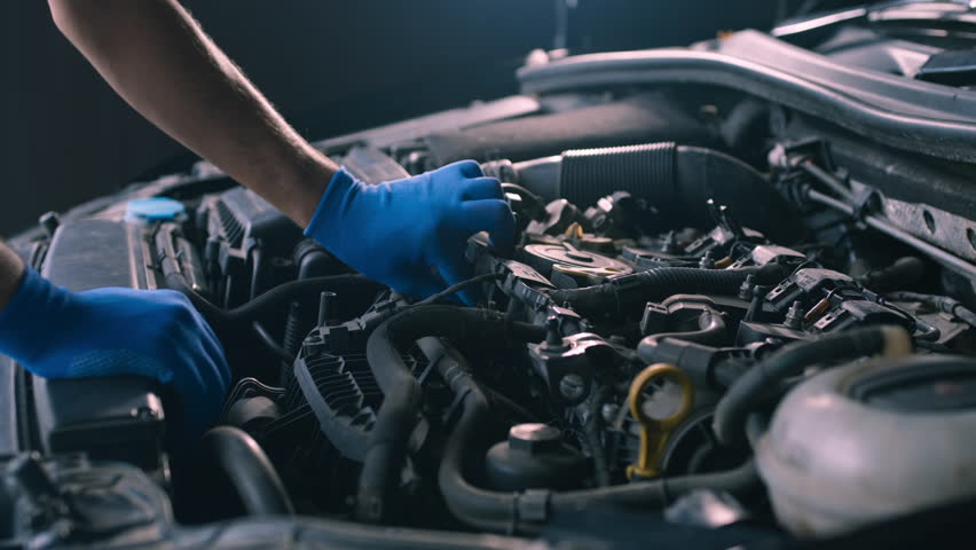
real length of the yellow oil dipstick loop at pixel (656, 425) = 0.057 m
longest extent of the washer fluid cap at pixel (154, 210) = 0.057 m
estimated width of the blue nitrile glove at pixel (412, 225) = 0.081 m
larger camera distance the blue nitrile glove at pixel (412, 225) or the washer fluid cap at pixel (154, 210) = The washer fluid cap
